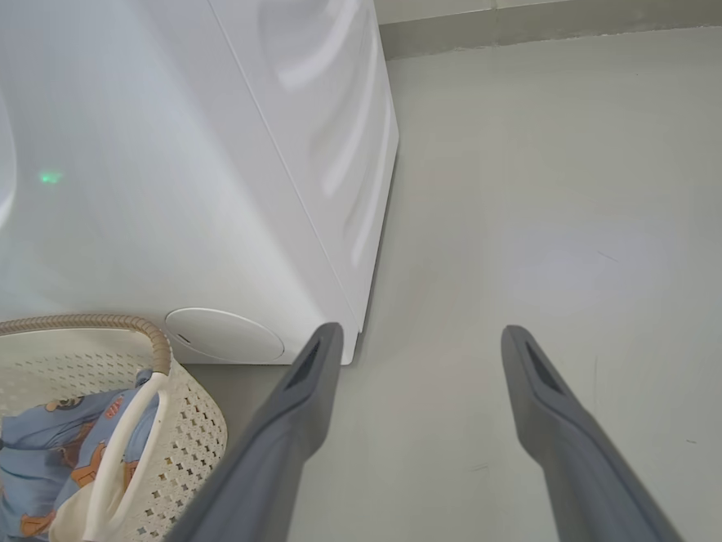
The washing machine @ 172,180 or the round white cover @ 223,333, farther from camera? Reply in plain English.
That would be the round white cover.
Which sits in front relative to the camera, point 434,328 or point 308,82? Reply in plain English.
Point 308,82, by the look of it.
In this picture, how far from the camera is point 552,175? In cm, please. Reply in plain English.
Point 552,175 sits about 52.8cm away.
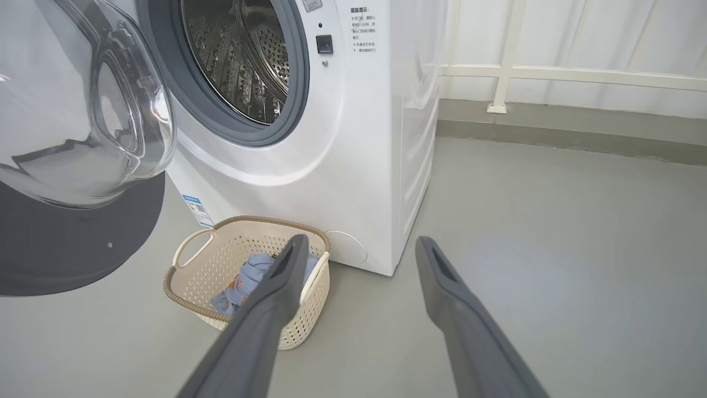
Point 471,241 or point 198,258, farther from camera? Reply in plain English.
That would be point 471,241.
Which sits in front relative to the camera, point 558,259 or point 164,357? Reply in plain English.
Point 164,357, by the look of it.
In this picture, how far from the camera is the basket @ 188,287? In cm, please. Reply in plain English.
The basket @ 188,287 sits about 51.7cm away.
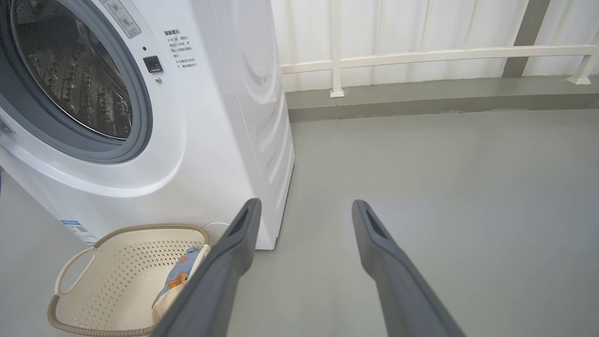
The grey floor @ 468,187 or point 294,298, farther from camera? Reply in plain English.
That would be the grey floor @ 468,187.
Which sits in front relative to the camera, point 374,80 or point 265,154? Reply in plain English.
Point 265,154, by the look of it.
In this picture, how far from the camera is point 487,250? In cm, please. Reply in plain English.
Point 487,250 sits about 49.5cm away.
